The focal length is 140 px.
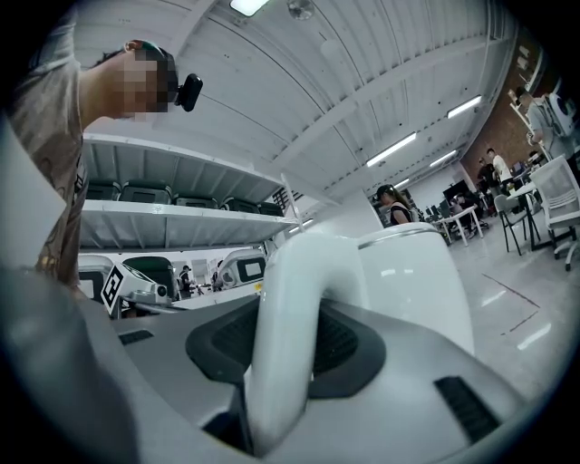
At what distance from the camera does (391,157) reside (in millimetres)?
3021

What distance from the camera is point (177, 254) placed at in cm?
505.4

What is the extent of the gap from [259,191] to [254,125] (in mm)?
1082

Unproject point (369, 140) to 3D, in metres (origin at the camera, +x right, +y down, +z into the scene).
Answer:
(1.643, -1.861, 2.348)

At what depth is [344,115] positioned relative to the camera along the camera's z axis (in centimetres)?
153.0

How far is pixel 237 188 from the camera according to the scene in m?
1.20

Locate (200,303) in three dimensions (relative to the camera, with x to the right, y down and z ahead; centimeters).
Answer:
(-37.1, 30.7, 46.4)

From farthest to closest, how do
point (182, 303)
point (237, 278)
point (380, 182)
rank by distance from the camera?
point (380, 182) > point (237, 278) > point (182, 303)

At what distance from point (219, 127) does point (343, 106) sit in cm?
172.2

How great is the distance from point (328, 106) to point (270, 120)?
0.88m

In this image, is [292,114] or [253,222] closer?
[253,222]

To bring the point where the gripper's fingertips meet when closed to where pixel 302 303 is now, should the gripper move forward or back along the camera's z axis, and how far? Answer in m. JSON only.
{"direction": "back", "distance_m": 0.034}

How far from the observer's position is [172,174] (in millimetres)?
771

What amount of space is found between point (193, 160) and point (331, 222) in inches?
180.80

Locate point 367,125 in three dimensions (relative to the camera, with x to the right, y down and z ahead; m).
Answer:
(1.317, -1.778, 1.846)

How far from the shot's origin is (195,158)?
2.375 feet

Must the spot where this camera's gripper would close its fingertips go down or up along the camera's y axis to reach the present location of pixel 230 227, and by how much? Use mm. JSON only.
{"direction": "up", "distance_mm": 59}

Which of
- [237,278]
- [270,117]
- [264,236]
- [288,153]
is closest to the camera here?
[237,278]

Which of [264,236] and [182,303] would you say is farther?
[264,236]

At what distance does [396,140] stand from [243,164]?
3.40m

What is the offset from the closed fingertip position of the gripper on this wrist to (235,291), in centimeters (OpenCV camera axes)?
(-25.7, 24.4, 48.3)

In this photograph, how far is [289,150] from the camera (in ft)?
6.94

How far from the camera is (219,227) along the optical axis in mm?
870

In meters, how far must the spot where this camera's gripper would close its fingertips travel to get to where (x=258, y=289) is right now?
0.66

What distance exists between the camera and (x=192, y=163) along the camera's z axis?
2.530 ft

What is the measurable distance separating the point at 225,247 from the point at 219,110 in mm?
1628

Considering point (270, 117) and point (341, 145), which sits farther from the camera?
point (341, 145)
